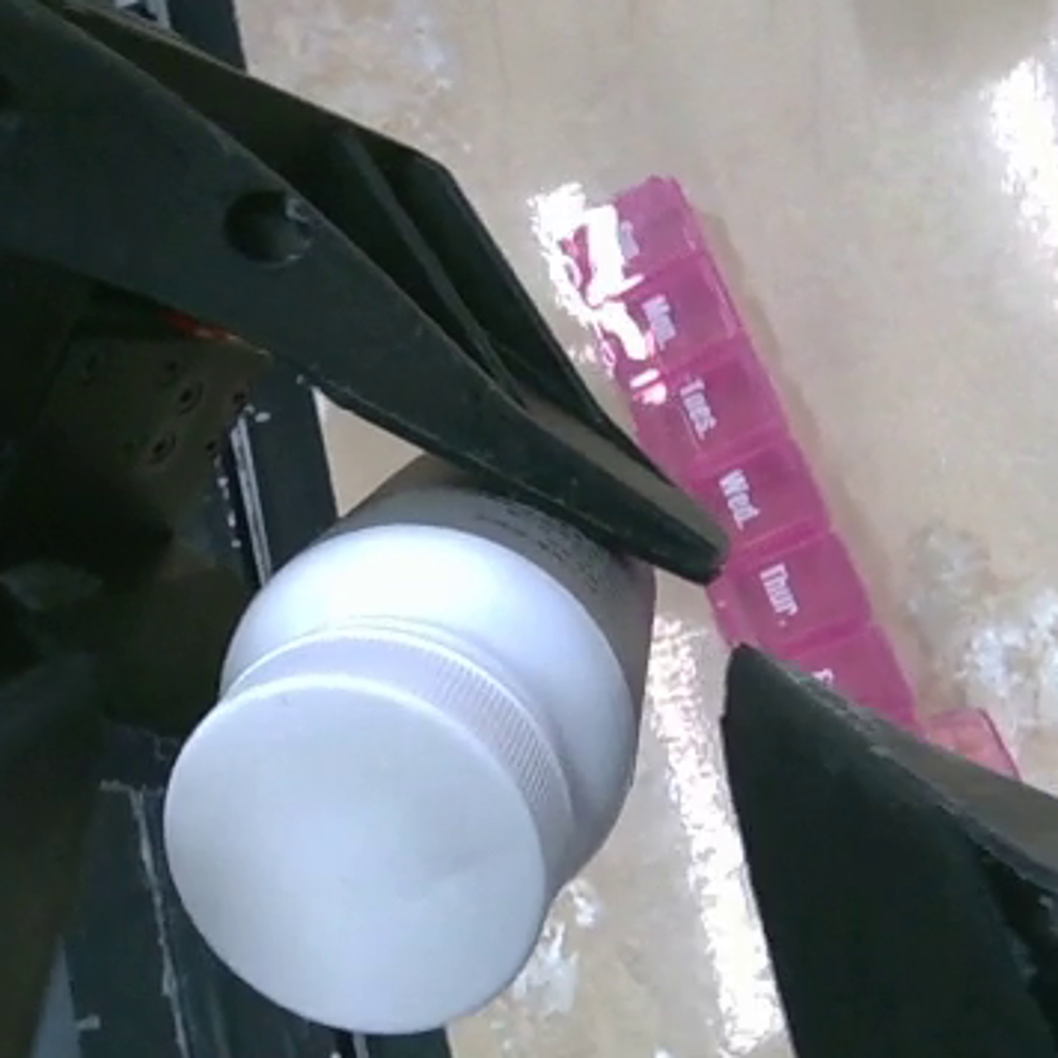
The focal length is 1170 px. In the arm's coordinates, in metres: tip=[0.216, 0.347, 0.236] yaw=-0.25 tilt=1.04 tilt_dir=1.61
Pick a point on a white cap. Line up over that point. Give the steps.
White cap: pixel (367, 806)
Spot straight below the gripper: (407, 675)
Error right in the picture ~ 0.013 m (measured in the arm's xy plane; from this camera angle, the point appears left of the landing spot)
Error up in the picture ~ -0.011 m
Picture right, in the arm's axes = (cos(yaw), sin(yaw)) = (cos(-0.25), sin(-0.25)) = (0.969, -0.247)
Picture up, in the arm's axes = (-sin(yaw), cos(yaw)) = (0.247, 0.969)
Move = error right * picture right + error up * picture up = 0.013 * (0.969, -0.247) + (-0.011) * (0.247, 0.969) = (0.010, -0.014) m
Target = tip + move = (0.216, 0.347) + (0.010, -0.014) = (0.226, 0.333) m
Distance to move = sqrt(0.010**2 + (-0.014)**2) = 0.017 m
Lined up before moving (within 0.02 m)? 0.017 < 0.02, so yes
